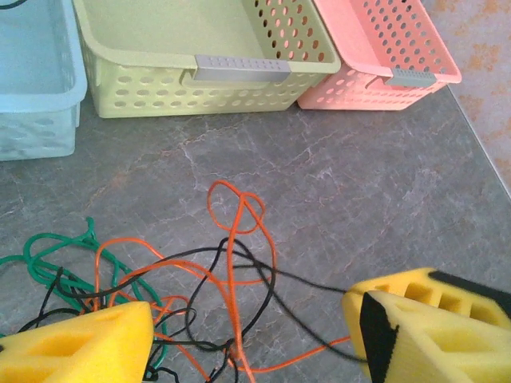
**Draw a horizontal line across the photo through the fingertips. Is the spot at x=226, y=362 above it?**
No.

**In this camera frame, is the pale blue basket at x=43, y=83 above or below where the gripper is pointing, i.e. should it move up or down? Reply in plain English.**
From the wrist cam's viewpoint, getting the tool on the pale blue basket means going up.

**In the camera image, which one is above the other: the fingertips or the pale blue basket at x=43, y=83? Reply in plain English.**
The pale blue basket at x=43, y=83 appears above the fingertips in the camera image.

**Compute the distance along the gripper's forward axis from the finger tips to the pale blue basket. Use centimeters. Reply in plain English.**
The axial distance from the jaws to the pale blue basket is 18.1 cm.

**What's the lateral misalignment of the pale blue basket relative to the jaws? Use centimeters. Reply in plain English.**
The side-to-side move that centers the gripper on the pale blue basket is 16.5 cm left.

